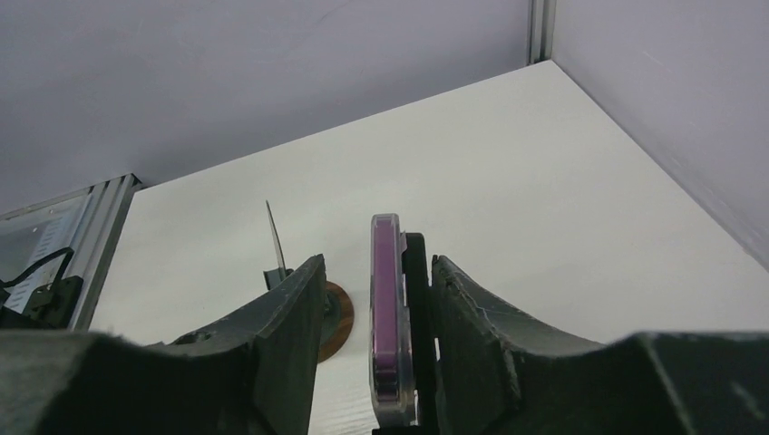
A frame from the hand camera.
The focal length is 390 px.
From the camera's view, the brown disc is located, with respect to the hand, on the left.
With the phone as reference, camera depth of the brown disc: farther.
